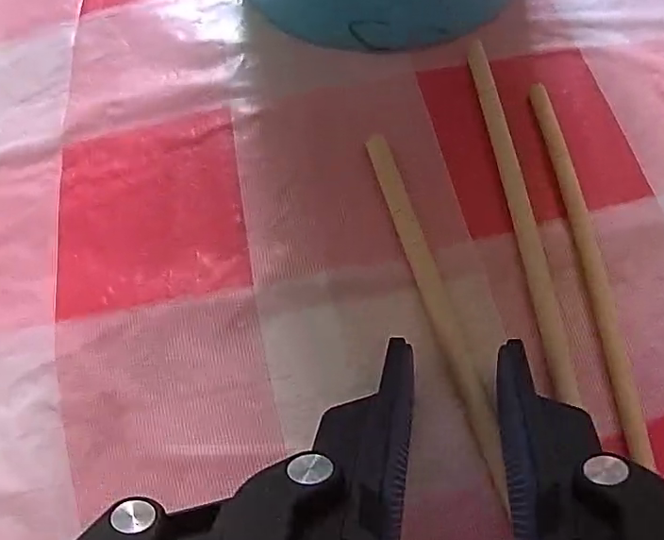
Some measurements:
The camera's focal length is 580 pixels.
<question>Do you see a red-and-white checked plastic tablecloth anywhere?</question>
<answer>Yes.</answer>
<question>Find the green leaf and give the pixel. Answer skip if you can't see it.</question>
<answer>skip</answer>
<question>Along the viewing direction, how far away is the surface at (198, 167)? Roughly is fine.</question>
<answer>16 cm.</answer>
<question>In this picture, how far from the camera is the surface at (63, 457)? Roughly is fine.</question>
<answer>13 cm.</answer>
